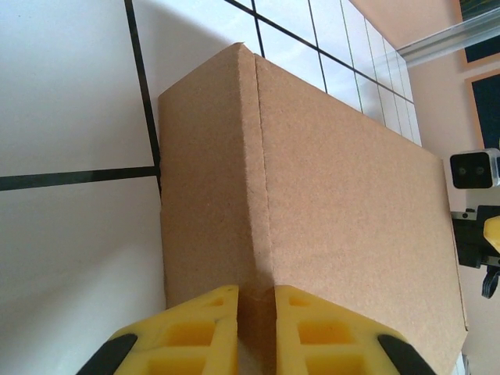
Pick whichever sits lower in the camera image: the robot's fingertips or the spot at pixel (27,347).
the spot at pixel (27,347)
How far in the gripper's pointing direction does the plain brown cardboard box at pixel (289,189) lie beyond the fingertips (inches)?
1.0in
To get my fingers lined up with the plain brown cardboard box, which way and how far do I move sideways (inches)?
0.5in to the right
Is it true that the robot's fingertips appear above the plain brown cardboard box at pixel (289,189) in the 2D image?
no
